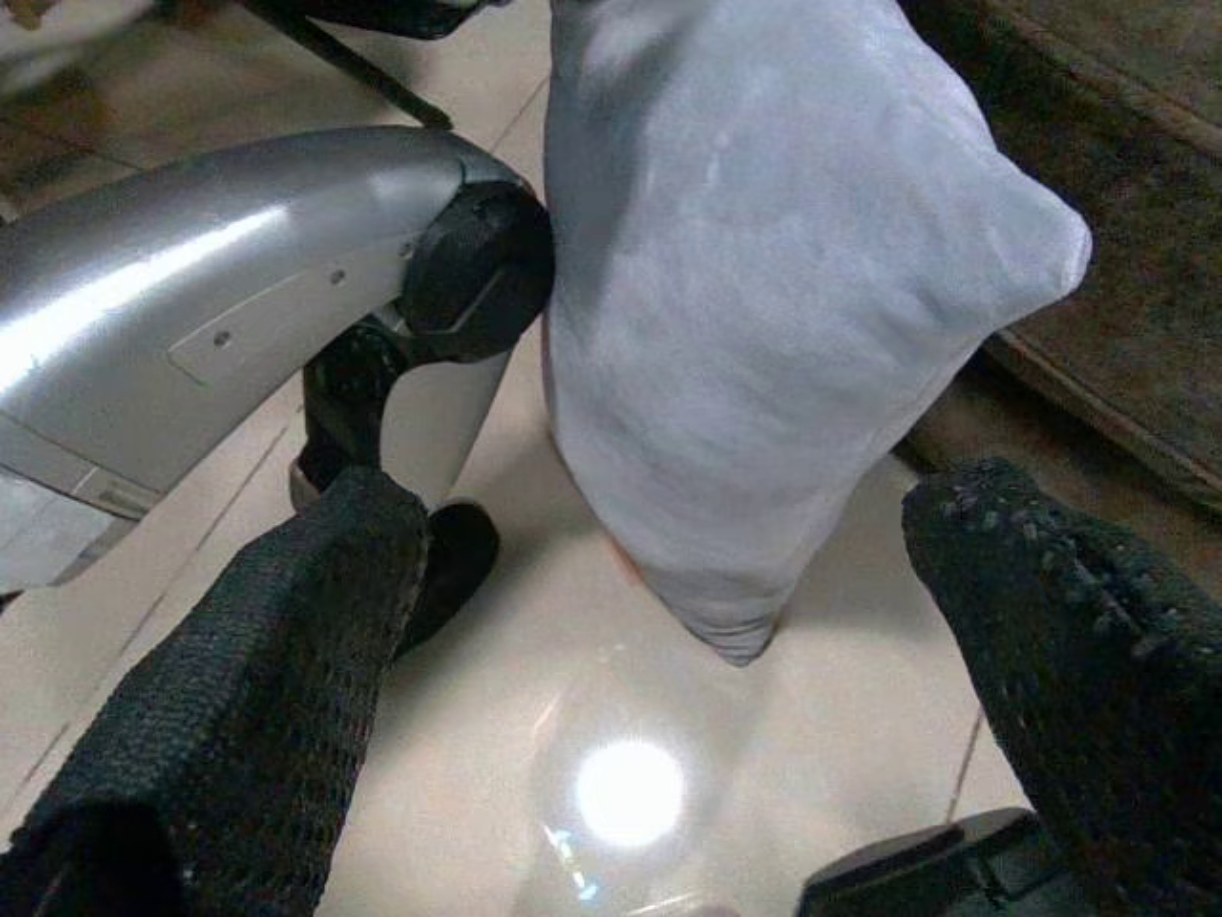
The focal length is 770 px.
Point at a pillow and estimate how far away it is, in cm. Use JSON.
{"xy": [799, 230], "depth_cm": 23.1}
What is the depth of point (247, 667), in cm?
6.3
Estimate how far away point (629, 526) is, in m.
0.428
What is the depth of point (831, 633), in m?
0.548
